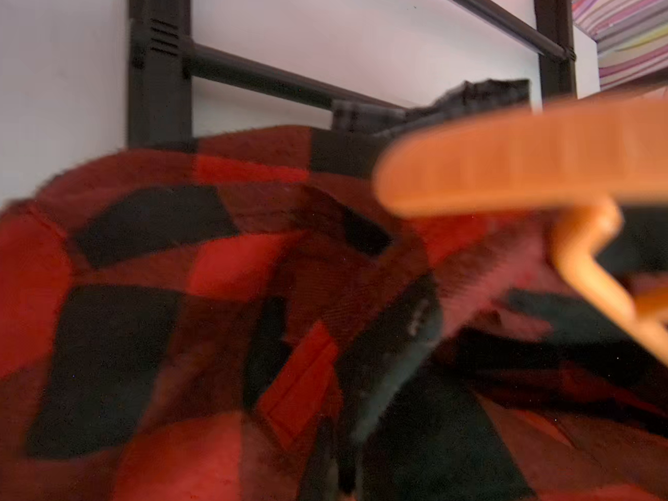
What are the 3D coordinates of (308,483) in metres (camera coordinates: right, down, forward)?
(-0.005, 0.045, 0.071)

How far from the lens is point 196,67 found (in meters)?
0.219

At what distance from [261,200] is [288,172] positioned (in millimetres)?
15

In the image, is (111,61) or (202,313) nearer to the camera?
(202,313)

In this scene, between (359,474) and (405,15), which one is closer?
(359,474)

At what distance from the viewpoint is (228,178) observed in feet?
0.390

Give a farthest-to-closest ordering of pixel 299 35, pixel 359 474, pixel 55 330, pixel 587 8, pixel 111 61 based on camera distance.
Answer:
pixel 587 8 > pixel 299 35 > pixel 111 61 > pixel 55 330 > pixel 359 474

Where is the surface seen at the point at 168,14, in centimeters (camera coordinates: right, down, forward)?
(-10.1, -13.6, 20.7)

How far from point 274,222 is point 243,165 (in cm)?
2.3

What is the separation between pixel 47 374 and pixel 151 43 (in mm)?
183

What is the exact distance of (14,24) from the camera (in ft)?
0.630

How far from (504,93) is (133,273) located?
0.618 ft

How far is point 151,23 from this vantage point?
0.200m

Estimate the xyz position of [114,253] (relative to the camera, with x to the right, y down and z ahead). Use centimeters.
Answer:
(-6.5, 0.1, 10.1)

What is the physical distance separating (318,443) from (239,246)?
0.198 feet

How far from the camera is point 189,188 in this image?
110 mm

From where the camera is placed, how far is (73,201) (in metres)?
0.099

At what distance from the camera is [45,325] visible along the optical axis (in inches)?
3.73

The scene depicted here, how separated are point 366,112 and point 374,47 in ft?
0.699

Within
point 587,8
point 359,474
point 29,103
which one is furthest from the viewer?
point 587,8

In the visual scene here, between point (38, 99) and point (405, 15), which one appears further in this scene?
point (405, 15)

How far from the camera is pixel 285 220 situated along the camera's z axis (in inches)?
4.66

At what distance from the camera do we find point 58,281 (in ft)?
0.318
